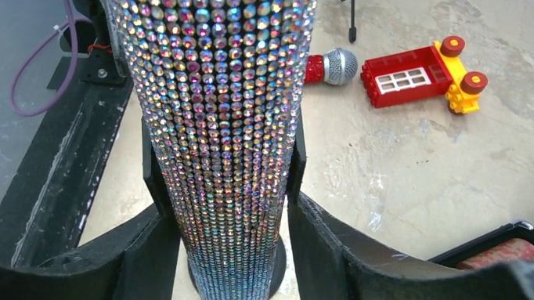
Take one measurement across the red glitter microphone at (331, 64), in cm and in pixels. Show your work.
True size ≈ 4.5 cm
Edges: (330, 84), (332, 50)
Size in pixels = sqrt((332 - 330)^2 + (84 - 50)^2) = 34 px
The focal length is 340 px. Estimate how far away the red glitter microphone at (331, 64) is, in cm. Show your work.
Depth = focal length * true size / size in pixels = 340 * 4.5 / 34 = 45.0 cm
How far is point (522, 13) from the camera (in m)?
0.555
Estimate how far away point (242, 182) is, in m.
0.089
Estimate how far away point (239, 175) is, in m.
0.087
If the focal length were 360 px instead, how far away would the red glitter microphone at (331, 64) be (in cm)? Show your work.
Depth = focal length * true size / size in pixels = 360 * 4.5 / 34 = 47.6 cm
